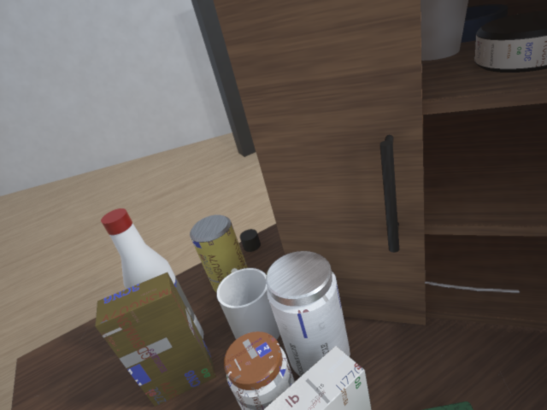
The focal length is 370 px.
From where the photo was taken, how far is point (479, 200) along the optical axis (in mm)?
424

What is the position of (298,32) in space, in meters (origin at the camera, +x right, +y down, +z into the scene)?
(0.022, -0.149, 0.319)

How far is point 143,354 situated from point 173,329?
47 millimetres

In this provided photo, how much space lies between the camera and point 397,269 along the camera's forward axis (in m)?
0.438

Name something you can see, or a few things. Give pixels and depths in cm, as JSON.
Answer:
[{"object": "jar", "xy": [306, 307], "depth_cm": 37.9}, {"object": "can", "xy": [217, 248], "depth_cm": 55.2}, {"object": "box", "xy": [155, 338], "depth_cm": 42.4}]

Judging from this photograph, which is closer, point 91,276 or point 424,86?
point 424,86

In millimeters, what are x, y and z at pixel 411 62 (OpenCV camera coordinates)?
(114, -117, 305)

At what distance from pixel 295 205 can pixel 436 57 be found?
23.6cm

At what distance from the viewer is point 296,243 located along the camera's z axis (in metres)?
0.464

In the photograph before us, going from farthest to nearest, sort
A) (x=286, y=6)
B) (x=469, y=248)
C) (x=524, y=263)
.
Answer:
(x=469, y=248), (x=524, y=263), (x=286, y=6)

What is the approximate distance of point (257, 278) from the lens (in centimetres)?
52.2

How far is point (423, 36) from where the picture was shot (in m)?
0.420

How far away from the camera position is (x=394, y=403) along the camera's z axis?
0.409 meters

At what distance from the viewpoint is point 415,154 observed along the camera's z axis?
0.349 metres

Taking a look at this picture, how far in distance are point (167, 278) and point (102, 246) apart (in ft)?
7.224

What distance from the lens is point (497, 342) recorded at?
1.441ft

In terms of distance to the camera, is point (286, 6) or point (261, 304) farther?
point (261, 304)

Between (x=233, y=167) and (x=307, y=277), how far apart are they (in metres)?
2.581
